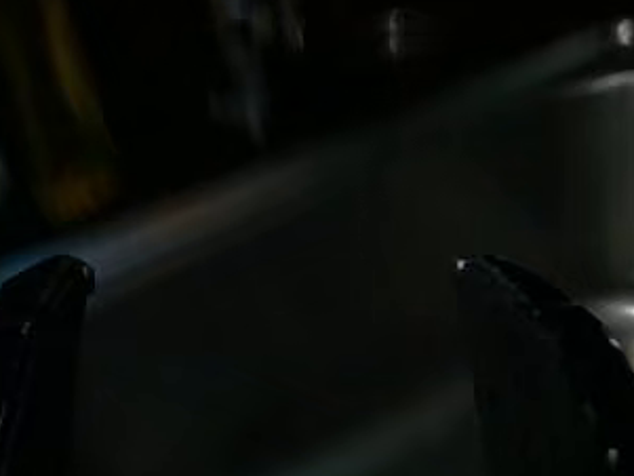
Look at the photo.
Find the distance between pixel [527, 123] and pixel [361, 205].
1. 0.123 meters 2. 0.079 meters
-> 1.
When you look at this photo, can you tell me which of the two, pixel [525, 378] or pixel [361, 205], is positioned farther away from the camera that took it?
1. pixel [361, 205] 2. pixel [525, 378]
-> 1.
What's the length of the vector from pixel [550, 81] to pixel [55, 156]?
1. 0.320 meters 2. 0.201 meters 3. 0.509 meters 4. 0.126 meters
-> 1.
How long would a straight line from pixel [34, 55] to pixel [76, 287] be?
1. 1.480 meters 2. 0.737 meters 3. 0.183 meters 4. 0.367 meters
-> 4.
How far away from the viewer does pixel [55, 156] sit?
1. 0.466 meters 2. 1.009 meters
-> 1.
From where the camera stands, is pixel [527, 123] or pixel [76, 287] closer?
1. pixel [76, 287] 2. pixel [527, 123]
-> 1.
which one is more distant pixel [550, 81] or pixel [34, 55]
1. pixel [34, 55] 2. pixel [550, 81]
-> 2.
